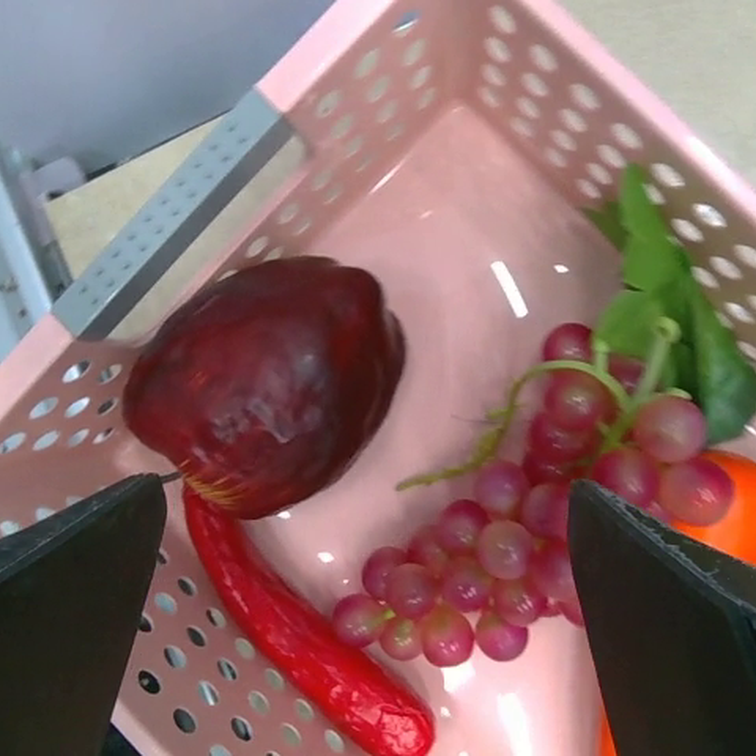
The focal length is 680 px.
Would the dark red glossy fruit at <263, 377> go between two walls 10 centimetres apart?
yep

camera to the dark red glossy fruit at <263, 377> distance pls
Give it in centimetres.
19 centimetres

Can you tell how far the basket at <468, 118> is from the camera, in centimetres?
25 centimetres

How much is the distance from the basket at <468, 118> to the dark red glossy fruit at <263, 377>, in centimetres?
13 centimetres

